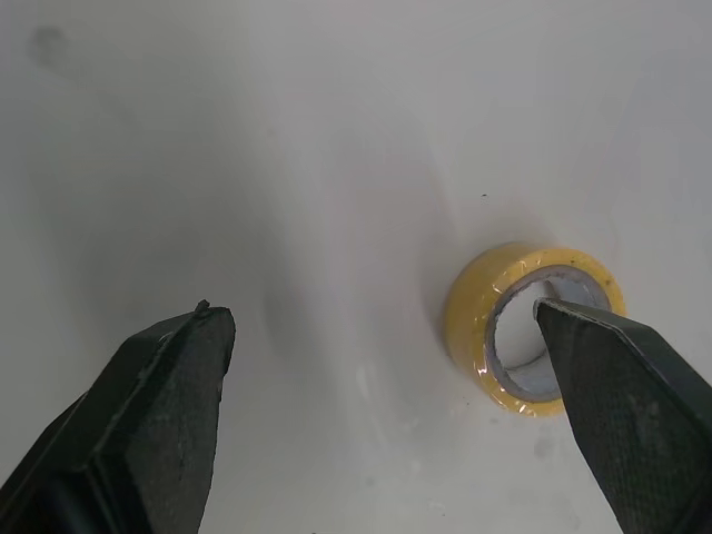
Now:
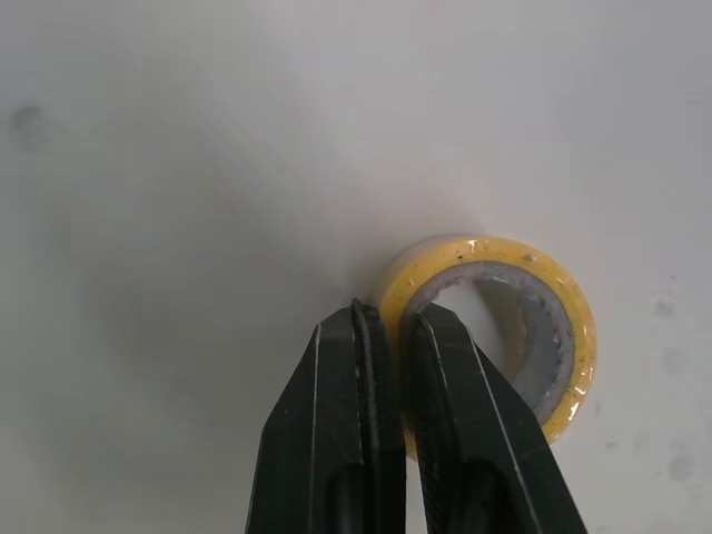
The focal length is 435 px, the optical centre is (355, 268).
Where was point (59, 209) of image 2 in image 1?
[74, 130]
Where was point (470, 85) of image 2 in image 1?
[443, 105]
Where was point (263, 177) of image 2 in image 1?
[259, 142]
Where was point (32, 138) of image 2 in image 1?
[61, 62]
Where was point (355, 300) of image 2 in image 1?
moved
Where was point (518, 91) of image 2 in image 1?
[480, 120]
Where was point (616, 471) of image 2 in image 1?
[494, 436]
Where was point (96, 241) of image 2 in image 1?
[102, 165]
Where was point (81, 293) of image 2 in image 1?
[80, 207]
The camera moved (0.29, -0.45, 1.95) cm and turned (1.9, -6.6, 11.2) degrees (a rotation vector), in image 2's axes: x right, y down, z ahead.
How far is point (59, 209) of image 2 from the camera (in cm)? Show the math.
Same point in image 1: (74, 130)
Lens distortion: small
Corrected for the turn = (74, 130) rotated by (-1.9, 6.6, -11.2) degrees = (124, 202)
Disparity in x = 124 − 59 = 65 px
Pixels from centre = 124 − 355 = -231 px
Depth = (focal length × move right − pixels from centre × move ahead) / disparity = (435 × 0.29 − (-231) × 1.95) / 65 = (126.15 − (-450.45)) / 65 = 576.6 / 65 = 8.9 cm
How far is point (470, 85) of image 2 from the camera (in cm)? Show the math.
Same point in image 1: (443, 105)
Lens distortion: small
Corrected for the turn = (443, 105) rotated by (-1.9, 6.6, -11.2) degrees = (462, 98)
Disparity in y = 98 − 85 = 13 px
Pixels from centre = 98 − 268 = -170 px
Depth = (focal length × move down − pixels from centre × move ahead) / disparity = (435 × (-0.45) − (-170) × 1.95) / 13 = (-195.75 − (-331.5)) / 13 = 135.75 / 13 = 10.4 cm
